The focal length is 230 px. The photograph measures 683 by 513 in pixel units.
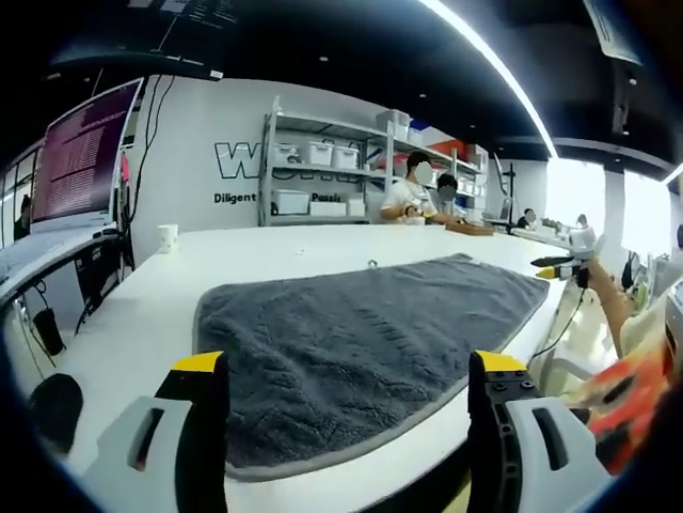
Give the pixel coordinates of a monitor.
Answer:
(84, 150)

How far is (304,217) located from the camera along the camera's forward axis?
246.9 cm

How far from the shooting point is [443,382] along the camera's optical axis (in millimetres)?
168

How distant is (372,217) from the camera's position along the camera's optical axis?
6.611 feet

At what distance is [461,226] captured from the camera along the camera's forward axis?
1.394 meters

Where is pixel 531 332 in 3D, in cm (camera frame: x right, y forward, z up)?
(27.5, 23.5, -11.3)

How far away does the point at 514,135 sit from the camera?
344.7 cm

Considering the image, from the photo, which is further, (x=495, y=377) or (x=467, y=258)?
(x=467, y=258)

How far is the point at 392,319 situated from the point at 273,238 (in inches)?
24.79

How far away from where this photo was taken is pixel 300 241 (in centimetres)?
79.6

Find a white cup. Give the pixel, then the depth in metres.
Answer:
(169, 237), 0.534 metres

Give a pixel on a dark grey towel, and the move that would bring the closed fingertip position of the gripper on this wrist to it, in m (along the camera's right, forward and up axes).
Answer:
(369, 341), offset (0.029, 0.110, -0.042)

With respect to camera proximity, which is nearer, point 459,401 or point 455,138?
point 459,401

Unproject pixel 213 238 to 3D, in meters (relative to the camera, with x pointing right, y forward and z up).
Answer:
(-0.514, 0.775, 0.068)

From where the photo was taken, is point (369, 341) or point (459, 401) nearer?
point (459, 401)

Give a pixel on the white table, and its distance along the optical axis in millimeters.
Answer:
(268,258), 547 millimeters

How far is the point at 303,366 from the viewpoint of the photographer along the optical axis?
0.613 feet

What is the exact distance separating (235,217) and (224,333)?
263.6cm

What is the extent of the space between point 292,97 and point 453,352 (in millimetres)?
3294

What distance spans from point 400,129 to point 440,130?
2.021 m

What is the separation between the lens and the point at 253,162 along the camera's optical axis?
8.040ft
